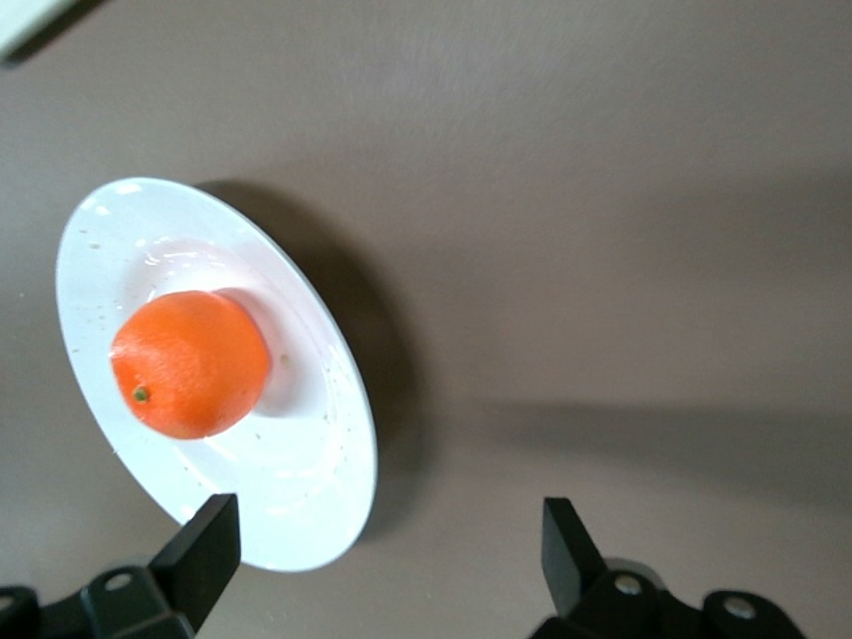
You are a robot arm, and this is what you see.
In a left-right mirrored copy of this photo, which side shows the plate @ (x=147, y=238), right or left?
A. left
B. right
B.
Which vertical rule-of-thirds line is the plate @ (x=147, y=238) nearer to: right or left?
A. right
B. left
B.
